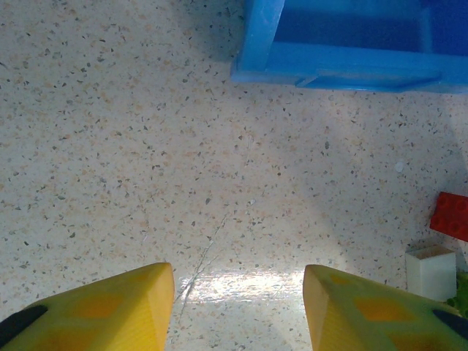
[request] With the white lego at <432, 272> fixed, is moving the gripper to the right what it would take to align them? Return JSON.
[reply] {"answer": true}
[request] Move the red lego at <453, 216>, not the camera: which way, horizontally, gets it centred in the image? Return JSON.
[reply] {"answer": "left"}
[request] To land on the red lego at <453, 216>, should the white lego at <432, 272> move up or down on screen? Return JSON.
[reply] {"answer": "up"}
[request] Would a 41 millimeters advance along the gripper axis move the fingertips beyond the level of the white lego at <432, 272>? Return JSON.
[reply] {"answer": false}
